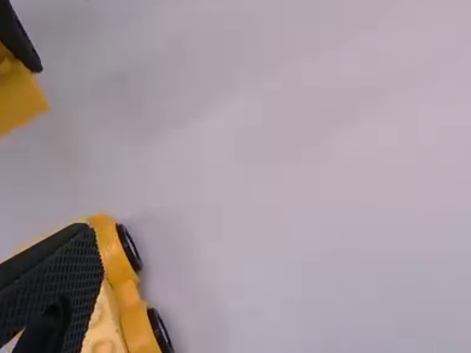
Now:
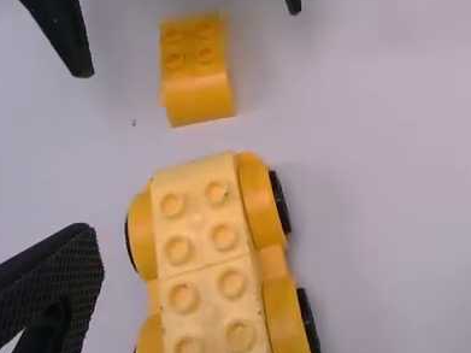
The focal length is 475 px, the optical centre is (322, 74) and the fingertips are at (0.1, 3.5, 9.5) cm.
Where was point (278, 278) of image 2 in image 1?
[133, 305]
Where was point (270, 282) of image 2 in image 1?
[126, 308]
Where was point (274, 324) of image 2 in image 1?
[130, 338]
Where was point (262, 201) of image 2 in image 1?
[111, 250]
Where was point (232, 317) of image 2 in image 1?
[95, 338]
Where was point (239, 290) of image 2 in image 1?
[98, 319]
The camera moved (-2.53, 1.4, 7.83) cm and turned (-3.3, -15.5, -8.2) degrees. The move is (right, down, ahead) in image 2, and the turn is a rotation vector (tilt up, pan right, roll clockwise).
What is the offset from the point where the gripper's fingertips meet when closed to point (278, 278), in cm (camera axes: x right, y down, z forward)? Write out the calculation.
Match in image 1: (133, 305)
Lens distortion: small
With the camera's turn undone = (133, 305) rotated by (3.3, 15.5, 8.2) degrees = (247, 239)
Shift in y = 239 - 278 = -39 px
Pixels from centre = 239 - 74 = 165 px
Depth = (focal length × move down - pixels from centre × move ahead) / shift = (475 × 1.4 - 165 × 7.83) / (-39) = (665 - 1291.95) / (-39) = -626.95 / (-39) = 16.1 cm
Right of the camera = (x - centre x) × depth / focal length = (278 - 322) × 16.1 / 475 = -1.5 cm
Down from the camera = (y - centre y) × depth / focal length = (278 - 74) × 16.1 / 475 = 6.9 cm
From the fingertips = (right, down, depth) - fingertips = (-1.5, 6.9, 16.1) - (0.1, 3.5, 9.5) = (-1.6, 3.4, 6.6) cm
Between the fingers? no
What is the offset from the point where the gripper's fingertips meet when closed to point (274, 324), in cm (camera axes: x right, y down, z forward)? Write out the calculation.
Match in image 1: (130, 338)
Lens distortion: small
With the camera's turn undone = (130, 338) rotated by (3.3, 15.5, 8.2) degrees = (241, 267)
Shift in y = 267 - 324 = -57 px
Pixels from centre = 267 - 74 = 193 px
Depth = (focal length × move down - pixels from centre × move ahead) / shift = (475 × 1.4 - 193 × 7.83) / (-57) = (665 - 1511.19) / (-57) = -846.19 / (-57) = 14.8 cm
Right of the camera = (x - centre x) × depth / focal length = (274 - 322) × 14.8 / 475 = -1.5 cm
Down from the camera = (y - centre y) × depth / focal length = (324 - 74) × 14.8 / 475 = 7.8 cm
From the fingertips = (right, down, depth) - fingertips = (-1.5, 7.8, 14.8) - (0.1, 3.5, 9.5) = (-1.6, 4.3, 5.3) cm
Between the fingers? no
